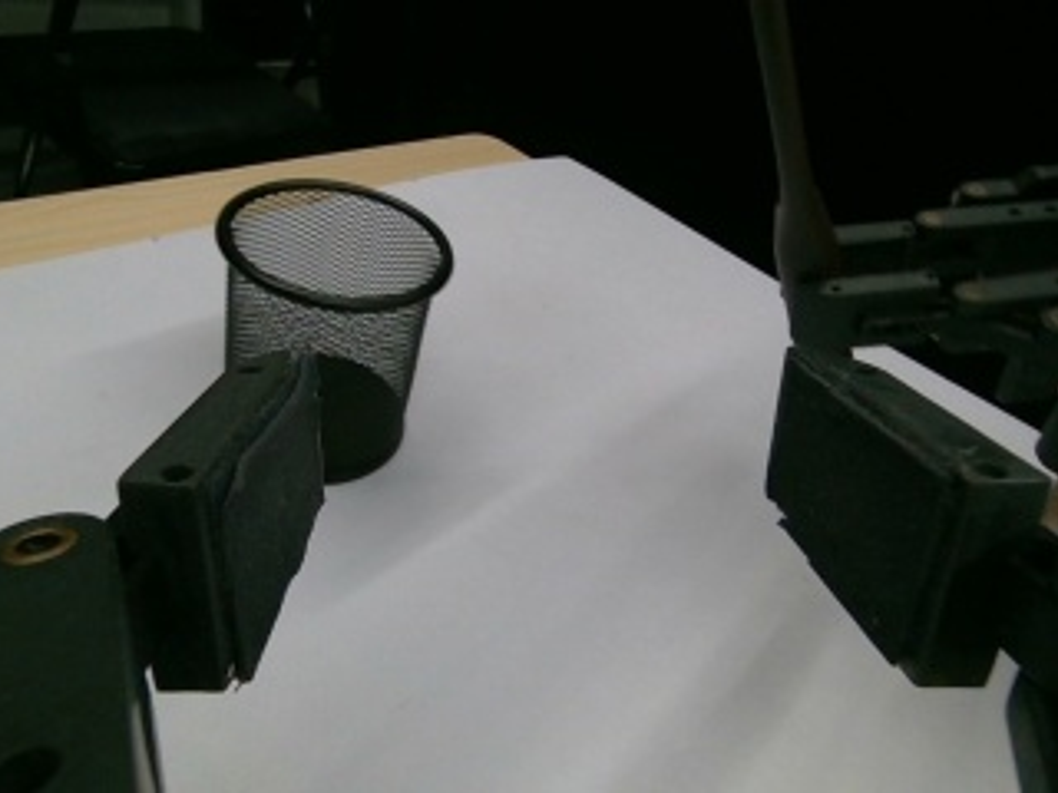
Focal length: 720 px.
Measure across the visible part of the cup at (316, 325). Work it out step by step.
Actual size ≈ 7.4 cm
Opposite edges: (228, 299), (418, 355)
Apparent size = sqrt((418 - 228)^2 + (355 - 299)^2) = 198 px
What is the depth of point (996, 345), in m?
0.208
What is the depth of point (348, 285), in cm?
32.0
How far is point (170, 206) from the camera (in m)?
0.479
